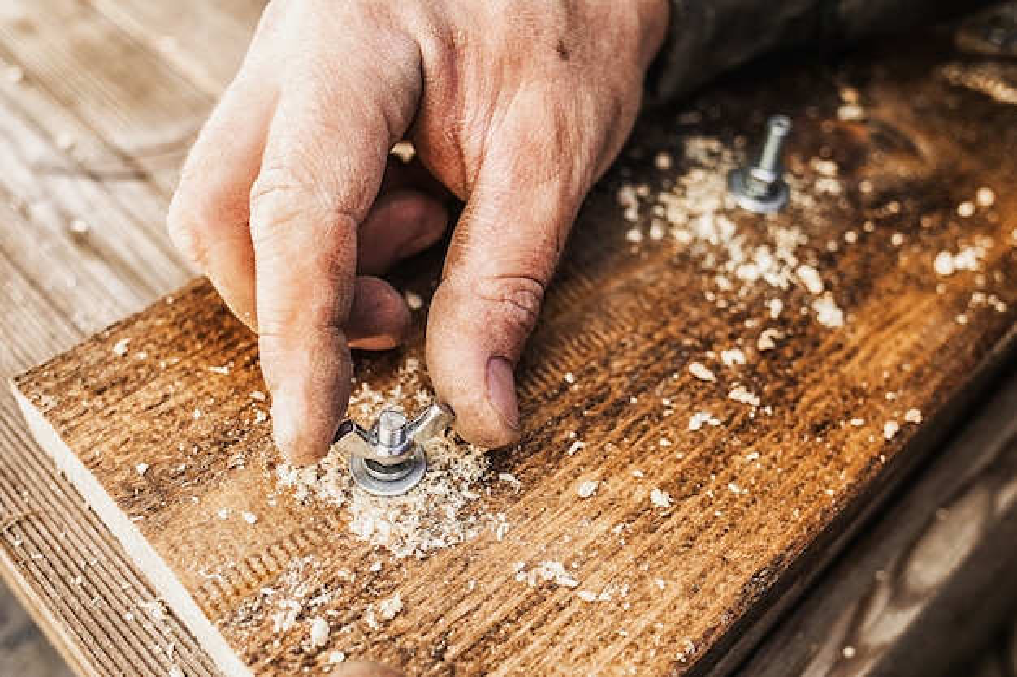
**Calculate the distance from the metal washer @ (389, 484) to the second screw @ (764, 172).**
14.1 cm

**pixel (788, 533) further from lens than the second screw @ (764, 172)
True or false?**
false

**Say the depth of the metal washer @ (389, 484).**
30.9 cm

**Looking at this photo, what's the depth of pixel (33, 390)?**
32.0 cm

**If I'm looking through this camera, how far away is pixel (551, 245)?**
33.3 cm

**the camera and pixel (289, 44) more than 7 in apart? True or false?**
true

